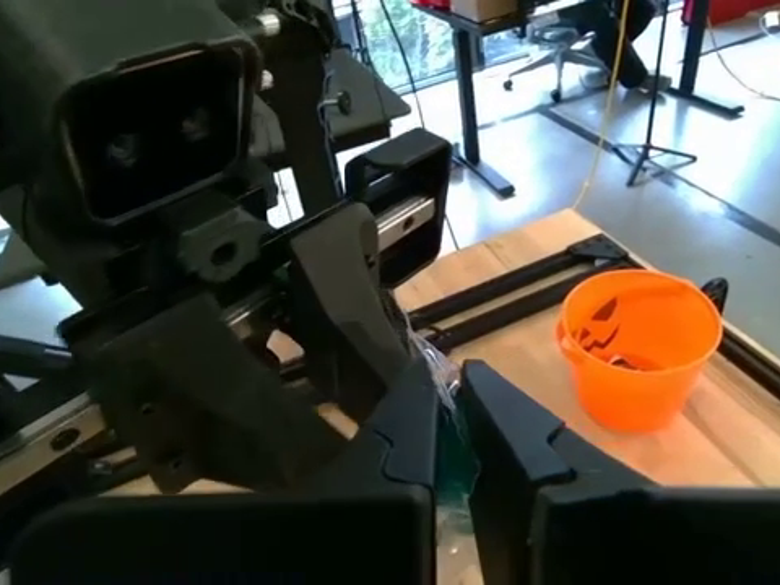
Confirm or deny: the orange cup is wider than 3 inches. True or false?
True.
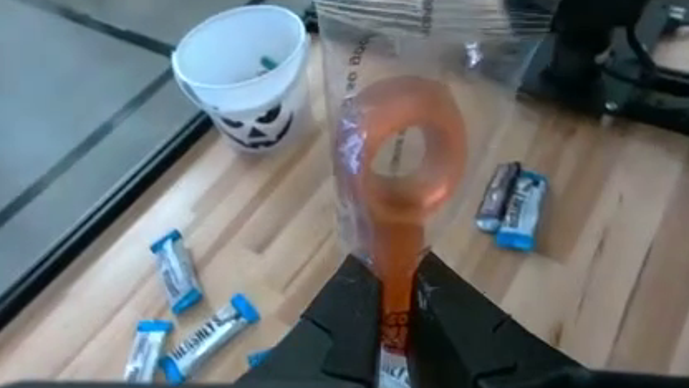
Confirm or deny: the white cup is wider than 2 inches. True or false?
True.
